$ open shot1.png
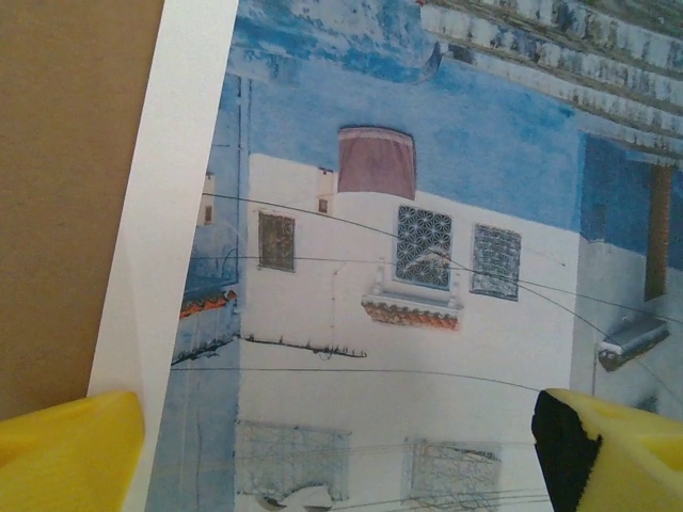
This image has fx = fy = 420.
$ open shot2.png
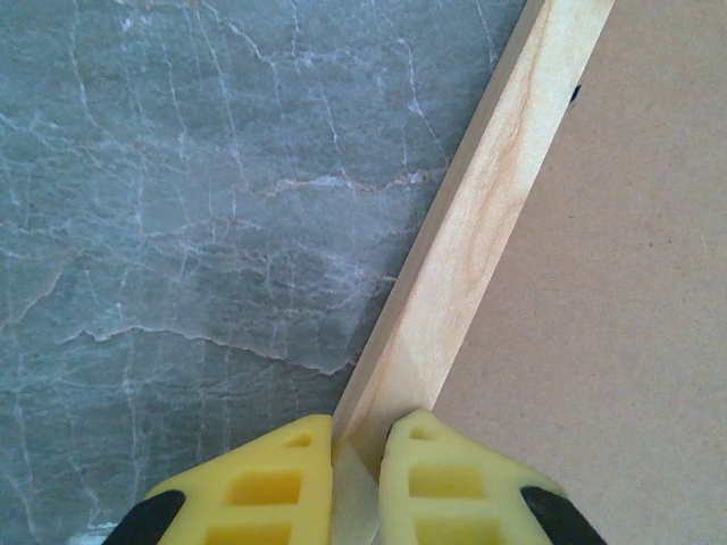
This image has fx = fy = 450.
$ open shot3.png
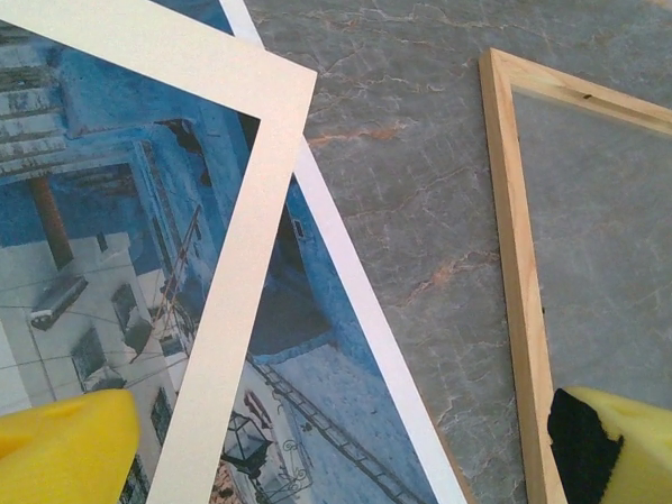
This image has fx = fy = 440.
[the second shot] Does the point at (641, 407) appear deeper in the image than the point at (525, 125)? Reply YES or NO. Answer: YES
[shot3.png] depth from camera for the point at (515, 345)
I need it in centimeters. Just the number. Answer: 27.1
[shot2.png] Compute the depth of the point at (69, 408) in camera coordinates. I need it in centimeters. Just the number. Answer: 9.2
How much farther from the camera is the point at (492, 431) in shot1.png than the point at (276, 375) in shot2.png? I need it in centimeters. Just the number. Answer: 2.2
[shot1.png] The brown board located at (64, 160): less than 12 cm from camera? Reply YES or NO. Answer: YES
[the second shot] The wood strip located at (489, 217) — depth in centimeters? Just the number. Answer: 9.5
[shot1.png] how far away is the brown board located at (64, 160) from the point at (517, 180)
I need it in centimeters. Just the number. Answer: 12.0
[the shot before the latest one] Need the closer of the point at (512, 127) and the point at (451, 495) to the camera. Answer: point at (451, 495)
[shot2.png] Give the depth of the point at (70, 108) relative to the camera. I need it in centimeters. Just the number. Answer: 9.2
